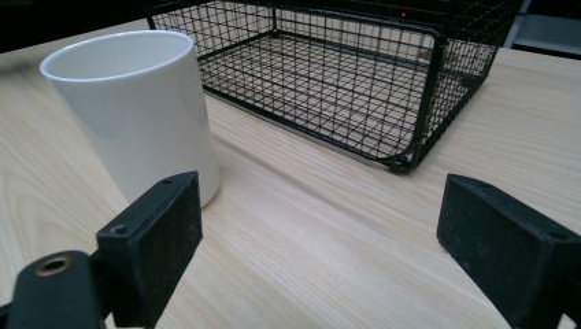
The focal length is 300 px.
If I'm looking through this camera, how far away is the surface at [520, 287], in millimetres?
67mm

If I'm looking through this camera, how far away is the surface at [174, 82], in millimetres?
146mm

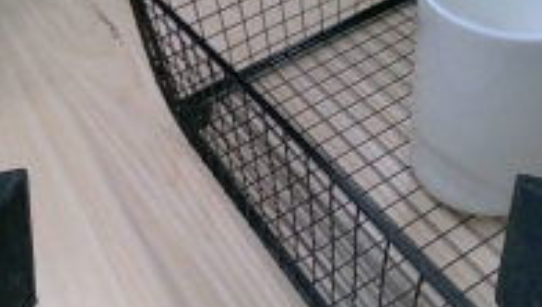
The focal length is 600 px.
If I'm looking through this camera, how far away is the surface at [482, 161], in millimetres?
246mm

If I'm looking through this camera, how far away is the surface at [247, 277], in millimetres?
276mm

